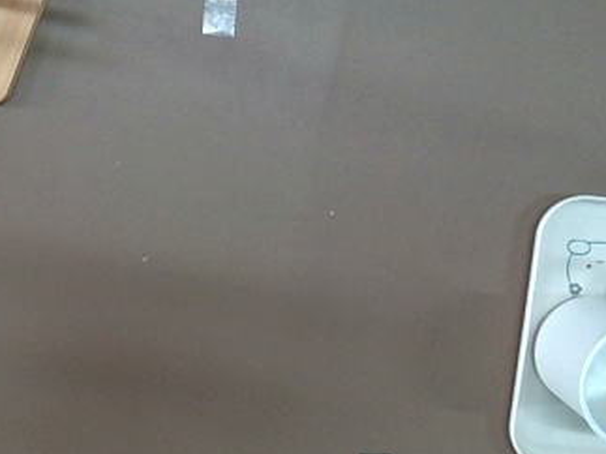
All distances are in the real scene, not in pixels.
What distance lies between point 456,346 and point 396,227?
0.106m

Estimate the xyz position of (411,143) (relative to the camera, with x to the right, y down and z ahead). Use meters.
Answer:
(0.081, -0.064, 0.571)

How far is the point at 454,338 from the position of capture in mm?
596

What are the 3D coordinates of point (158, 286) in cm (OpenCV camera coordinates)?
(-11.2, 4.6, 55.6)

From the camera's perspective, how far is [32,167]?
0.530 metres

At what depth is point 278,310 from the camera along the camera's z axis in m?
0.572

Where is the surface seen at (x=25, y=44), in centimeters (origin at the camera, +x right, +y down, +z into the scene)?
(-20.5, -13.5, 51.0)

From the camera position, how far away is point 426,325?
0.591 m

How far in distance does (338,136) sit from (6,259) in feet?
0.893

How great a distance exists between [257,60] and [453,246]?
8.18 inches

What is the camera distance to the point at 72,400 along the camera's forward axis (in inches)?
21.95

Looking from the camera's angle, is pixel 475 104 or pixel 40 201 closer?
pixel 40 201

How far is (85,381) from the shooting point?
557 millimetres

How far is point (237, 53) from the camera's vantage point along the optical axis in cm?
54.2

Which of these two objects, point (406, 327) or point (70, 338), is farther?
point (406, 327)

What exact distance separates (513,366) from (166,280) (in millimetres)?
282

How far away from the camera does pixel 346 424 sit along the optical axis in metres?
0.592

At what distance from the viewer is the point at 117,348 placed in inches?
21.94

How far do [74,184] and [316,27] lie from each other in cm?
21.8

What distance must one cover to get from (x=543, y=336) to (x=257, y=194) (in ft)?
0.799
